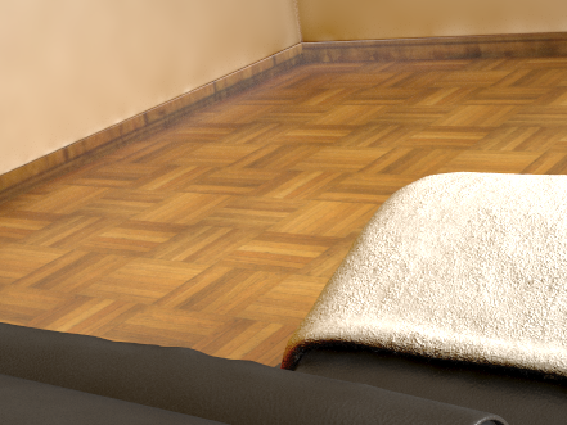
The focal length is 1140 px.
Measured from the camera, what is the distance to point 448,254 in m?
1.59

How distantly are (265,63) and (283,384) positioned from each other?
4471 millimetres

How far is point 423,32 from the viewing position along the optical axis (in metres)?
5.06

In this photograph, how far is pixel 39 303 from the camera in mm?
2955

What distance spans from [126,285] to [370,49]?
257 cm

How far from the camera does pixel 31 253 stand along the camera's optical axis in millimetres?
3352

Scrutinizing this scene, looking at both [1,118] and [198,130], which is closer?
[1,118]

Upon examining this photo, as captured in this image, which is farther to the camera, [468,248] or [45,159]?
[45,159]

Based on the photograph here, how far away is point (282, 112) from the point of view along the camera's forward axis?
4.56m

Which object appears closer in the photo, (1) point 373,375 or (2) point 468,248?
(1) point 373,375

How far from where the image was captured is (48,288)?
3.05 metres

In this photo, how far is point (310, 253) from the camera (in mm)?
3015

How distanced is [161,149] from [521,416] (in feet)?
10.0

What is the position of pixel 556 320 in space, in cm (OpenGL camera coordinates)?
(33, -13, -143)

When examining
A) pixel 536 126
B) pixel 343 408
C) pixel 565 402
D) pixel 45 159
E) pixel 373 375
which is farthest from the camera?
pixel 45 159

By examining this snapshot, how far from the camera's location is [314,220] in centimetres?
326

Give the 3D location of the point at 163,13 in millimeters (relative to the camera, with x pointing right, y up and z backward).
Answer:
(-487, 812, -4579)

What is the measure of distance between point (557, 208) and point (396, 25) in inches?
142

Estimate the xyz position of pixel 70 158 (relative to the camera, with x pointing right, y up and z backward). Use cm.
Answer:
(-79, 20, -417)

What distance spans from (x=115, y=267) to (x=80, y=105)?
4.10ft

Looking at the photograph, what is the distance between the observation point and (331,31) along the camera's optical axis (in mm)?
5319

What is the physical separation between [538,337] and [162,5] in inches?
134

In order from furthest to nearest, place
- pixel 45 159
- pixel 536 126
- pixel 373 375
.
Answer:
pixel 45 159 → pixel 536 126 → pixel 373 375
